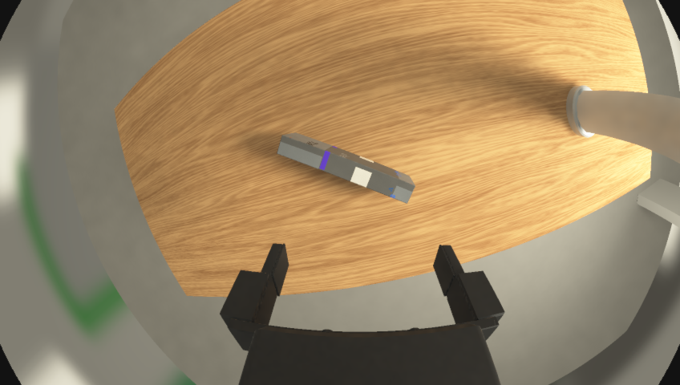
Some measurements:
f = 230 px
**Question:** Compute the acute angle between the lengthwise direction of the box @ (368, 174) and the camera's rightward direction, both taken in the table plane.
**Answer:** About 20 degrees

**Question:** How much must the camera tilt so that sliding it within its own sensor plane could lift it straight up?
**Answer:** About 71 degrees

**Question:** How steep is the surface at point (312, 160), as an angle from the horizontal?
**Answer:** About 0 degrees

